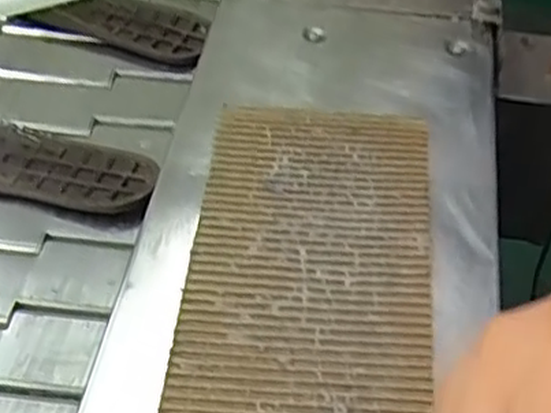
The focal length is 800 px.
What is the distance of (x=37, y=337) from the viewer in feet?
1.798

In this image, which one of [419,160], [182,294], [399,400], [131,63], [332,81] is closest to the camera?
[399,400]

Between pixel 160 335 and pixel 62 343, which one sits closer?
pixel 160 335

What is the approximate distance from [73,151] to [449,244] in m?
0.311

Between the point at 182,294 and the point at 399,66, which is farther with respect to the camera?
the point at 399,66

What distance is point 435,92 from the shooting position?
63.8 cm

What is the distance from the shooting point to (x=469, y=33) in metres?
0.679

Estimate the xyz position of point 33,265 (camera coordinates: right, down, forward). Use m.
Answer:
(-0.173, 0.043, 0.587)

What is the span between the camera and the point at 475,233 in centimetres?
54.1

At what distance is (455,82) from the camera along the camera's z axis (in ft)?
2.143

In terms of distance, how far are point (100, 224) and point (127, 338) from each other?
144mm

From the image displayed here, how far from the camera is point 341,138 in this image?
602 mm

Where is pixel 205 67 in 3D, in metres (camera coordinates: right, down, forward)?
(-0.056, -0.113, 0.671)

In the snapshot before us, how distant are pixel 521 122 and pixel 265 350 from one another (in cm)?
36.1

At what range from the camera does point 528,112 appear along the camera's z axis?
0.704 meters

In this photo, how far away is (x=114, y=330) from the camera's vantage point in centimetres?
49.8

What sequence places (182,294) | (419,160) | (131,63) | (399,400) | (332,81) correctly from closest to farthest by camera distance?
(399,400), (182,294), (419,160), (332,81), (131,63)

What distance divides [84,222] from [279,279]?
0.179 m

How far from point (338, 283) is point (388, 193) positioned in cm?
8.7

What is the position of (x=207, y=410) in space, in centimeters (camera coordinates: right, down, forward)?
(-3.9, 11.8, 45.6)

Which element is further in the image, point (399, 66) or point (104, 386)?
point (399, 66)

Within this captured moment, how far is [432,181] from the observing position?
1.885 feet

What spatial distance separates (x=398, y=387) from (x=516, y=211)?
37.0cm
